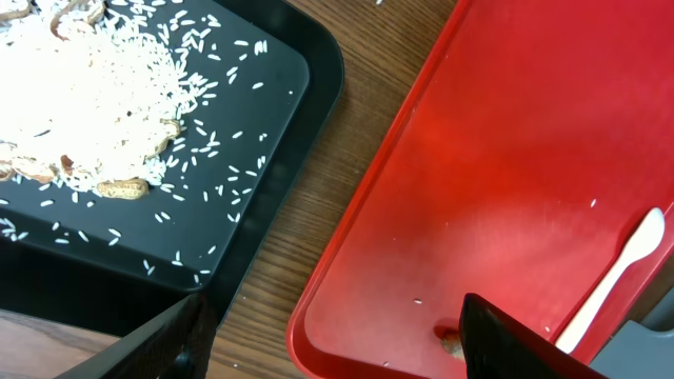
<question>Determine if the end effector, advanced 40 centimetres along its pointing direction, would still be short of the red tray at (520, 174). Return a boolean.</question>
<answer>false</answer>
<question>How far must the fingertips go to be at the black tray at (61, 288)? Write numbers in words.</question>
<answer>seventeen centimetres</answer>
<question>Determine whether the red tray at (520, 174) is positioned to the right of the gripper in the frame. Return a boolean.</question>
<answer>true</answer>
